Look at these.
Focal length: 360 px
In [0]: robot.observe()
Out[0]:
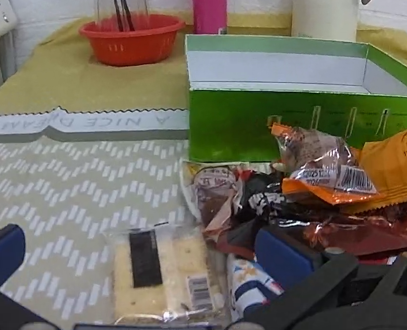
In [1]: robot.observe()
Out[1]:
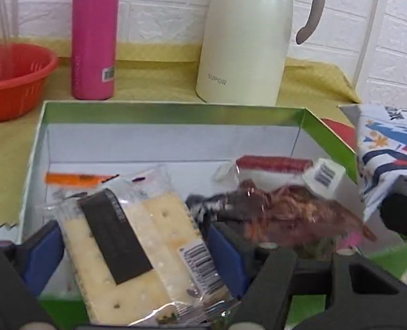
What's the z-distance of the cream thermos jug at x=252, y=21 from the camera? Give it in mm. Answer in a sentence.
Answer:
In camera coordinates, the cream thermos jug at x=252, y=21 has a depth of 456 mm.
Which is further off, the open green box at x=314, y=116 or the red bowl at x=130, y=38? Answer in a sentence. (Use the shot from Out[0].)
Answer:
Given the open green box at x=314, y=116 and the red bowl at x=130, y=38, the farther one from the lens is the red bowl.
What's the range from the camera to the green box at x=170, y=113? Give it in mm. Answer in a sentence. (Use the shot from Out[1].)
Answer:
The image puts the green box at x=170, y=113 at a depth of 338 mm.
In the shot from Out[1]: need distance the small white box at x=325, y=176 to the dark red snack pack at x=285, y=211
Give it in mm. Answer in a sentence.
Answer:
The vector from the small white box at x=325, y=176 to the dark red snack pack at x=285, y=211 has a length of 85 mm.
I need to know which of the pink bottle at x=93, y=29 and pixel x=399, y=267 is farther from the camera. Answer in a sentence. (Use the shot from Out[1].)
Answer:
In terms of distance to the camera, between the pink bottle at x=93, y=29 and pixel x=399, y=267 the larger belongs to the pink bottle at x=93, y=29.
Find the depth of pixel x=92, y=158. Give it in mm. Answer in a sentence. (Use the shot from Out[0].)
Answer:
Looking through the camera, pixel x=92, y=158 is about 321 mm away.
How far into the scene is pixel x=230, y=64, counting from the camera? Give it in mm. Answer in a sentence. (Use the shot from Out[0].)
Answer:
The camera is separated from pixel x=230, y=64 by 475 mm.
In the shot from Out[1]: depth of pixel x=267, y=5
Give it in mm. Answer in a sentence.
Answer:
The z-distance from the camera to pixel x=267, y=5 is 446 mm.
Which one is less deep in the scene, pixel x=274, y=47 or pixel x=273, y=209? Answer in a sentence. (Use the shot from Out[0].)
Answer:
Of pixel x=273, y=209 and pixel x=274, y=47, the one nearer the lens is pixel x=273, y=209.
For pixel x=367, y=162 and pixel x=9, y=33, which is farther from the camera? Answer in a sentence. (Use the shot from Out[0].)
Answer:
In terms of distance to the camera, between pixel x=367, y=162 and pixel x=9, y=33 the larger belongs to pixel x=9, y=33.
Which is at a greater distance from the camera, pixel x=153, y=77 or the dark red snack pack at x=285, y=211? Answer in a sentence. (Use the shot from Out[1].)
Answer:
Between pixel x=153, y=77 and the dark red snack pack at x=285, y=211, the more distant from the lens is pixel x=153, y=77.
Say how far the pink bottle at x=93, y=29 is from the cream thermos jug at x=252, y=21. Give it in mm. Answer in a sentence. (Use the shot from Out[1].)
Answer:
A straight line from the pink bottle at x=93, y=29 to the cream thermos jug at x=252, y=21 would be 214 mm long.
